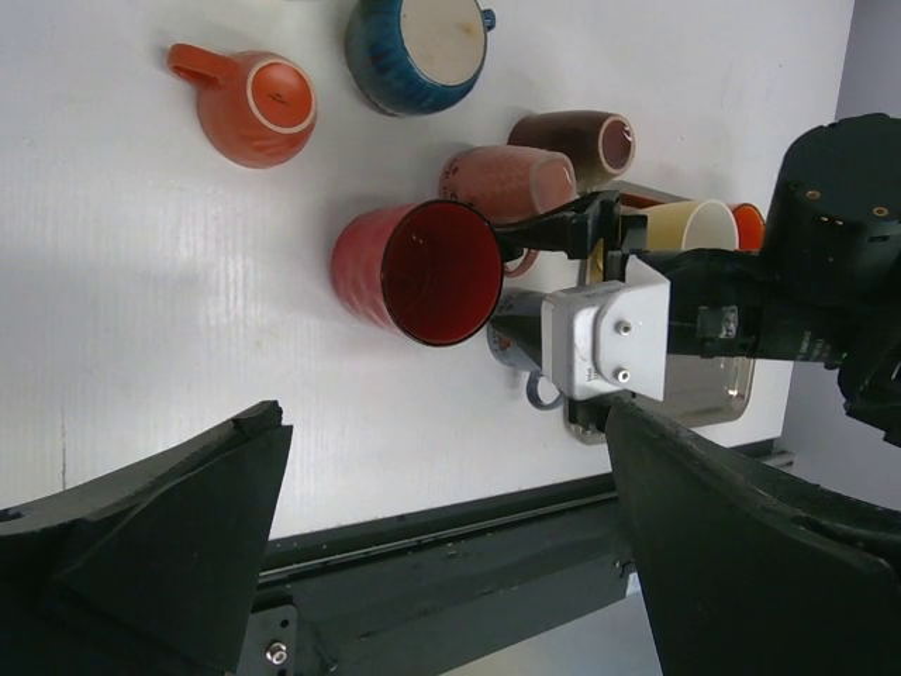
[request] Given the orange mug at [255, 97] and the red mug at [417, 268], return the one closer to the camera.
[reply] orange mug
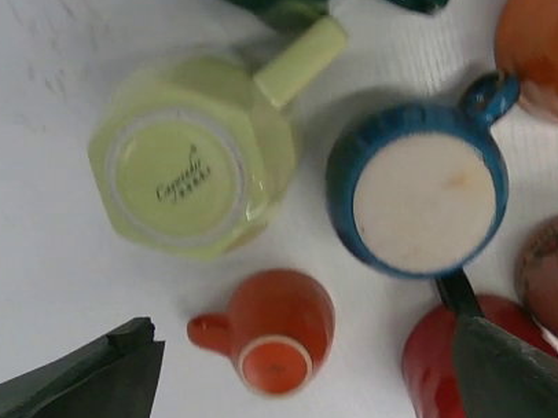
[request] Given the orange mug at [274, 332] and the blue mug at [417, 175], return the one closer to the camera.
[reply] blue mug
